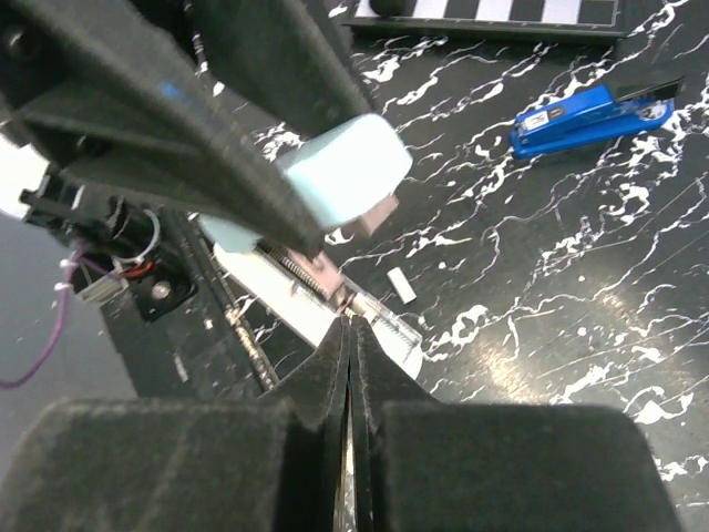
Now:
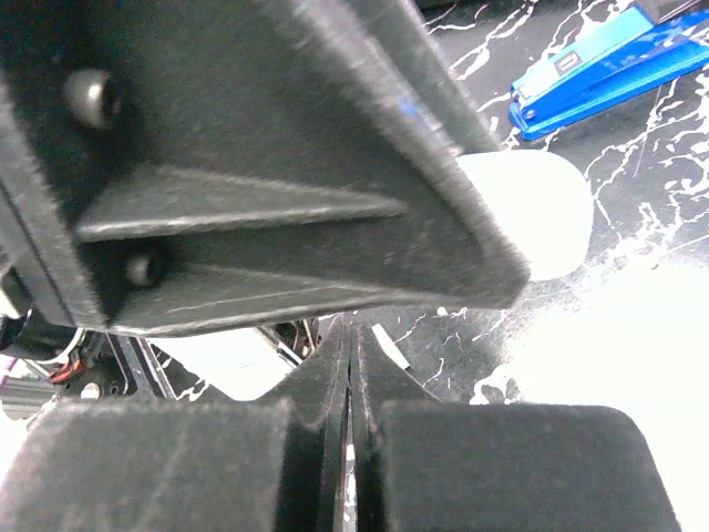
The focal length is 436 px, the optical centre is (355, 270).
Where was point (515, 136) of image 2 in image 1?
[511, 153]
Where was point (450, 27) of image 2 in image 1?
[477, 58]
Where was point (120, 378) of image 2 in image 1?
[186, 281]
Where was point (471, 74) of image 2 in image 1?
[487, 99]
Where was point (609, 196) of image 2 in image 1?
[564, 207]
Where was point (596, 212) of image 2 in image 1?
[553, 216]
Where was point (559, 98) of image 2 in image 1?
[546, 134]
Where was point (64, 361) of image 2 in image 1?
[139, 261]
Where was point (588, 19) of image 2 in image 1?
[575, 78]
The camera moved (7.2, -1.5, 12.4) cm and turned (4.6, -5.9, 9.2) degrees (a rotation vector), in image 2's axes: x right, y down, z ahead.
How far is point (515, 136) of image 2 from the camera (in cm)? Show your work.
In image 1: (511, 153)
Lens distortion: small
Corrected for the turn = (511, 153) rotated by (-4.6, 5.9, -9.2) degrees = (541, 158)
Shift in x = 541 − 515 = 26 px
Pixels from centre = 541 − 355 = 186 px
Depth = (focal length × move right − pixels from centre × move ahead) ÷ shift = (436 × 7.2 − 186 × 12.4) ÷ 26 = (3139.2 − 2306.4) ÷ 26 = 832.8 ÷ 26 = 32.0 cm
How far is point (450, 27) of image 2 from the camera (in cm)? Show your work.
In image 1: (477, 58)
Lens distortion: small
Corrected for the turn = (477, 58) rotated by (-4.6, 5.9, -9.2) degrees = (488, 74)
Shift in y = 74 − 27 = 47 px
Pixels from centre = 74 − 270 = -196 px
Depth = (focal length × move down − pixels from centre × move ahead) ÷ shift = (436 × (-1.5) − (-196) × 12.4) ÷ 47 = (-654 − (-2430.4)) ÷ 47 = 1776.4 ÷ 47 = 37.8 cm
